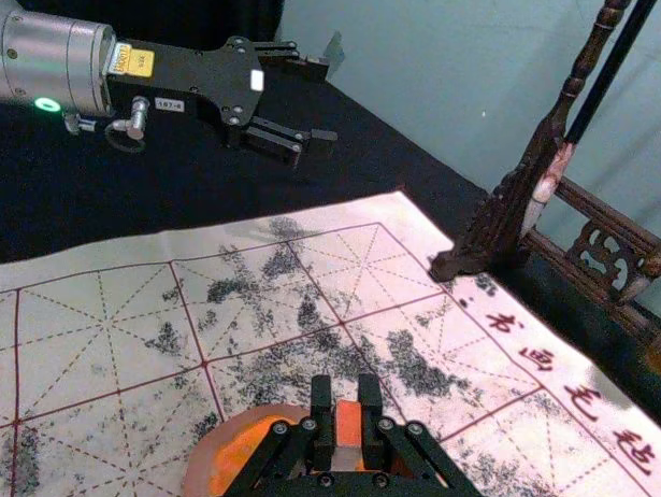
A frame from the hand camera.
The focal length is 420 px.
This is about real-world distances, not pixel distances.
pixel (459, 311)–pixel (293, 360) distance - 14 centimetres
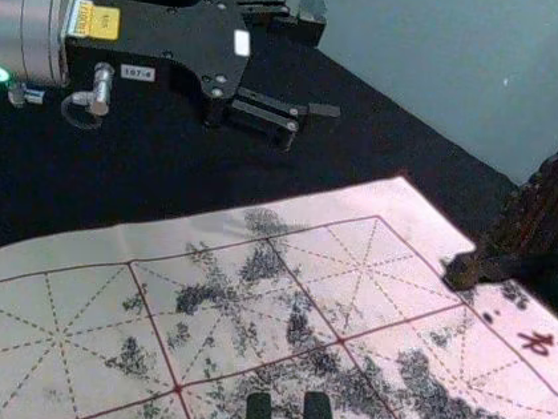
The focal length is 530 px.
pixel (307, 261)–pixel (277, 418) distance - 12 centimetres
